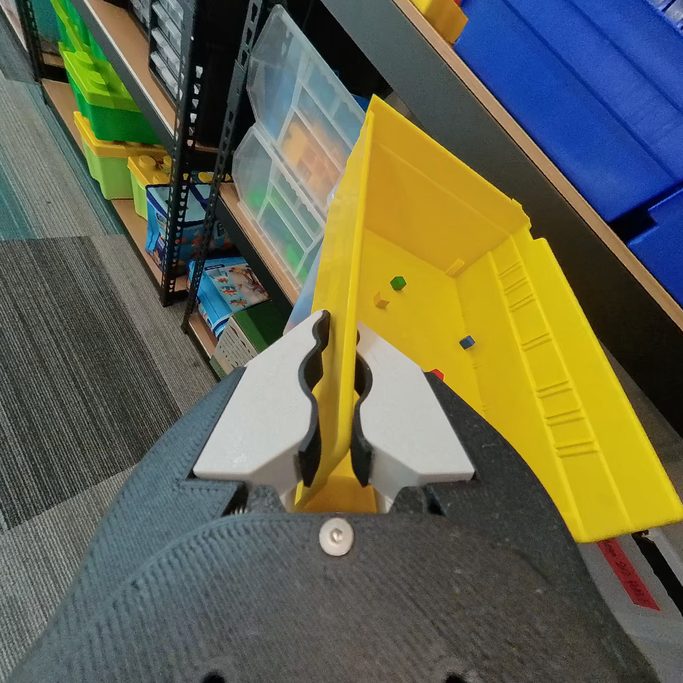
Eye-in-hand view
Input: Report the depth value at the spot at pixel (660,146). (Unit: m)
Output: 0.250 m from the camera.
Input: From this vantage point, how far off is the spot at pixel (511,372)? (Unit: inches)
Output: The depth is 10.5 in.
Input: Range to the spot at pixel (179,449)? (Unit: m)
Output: It's roughly 0.069 m from the lens.
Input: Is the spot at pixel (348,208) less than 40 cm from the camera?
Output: yes
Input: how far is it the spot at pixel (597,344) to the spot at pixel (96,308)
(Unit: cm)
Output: Looks like 138.8 cm.
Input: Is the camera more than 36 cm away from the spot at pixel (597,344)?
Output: no
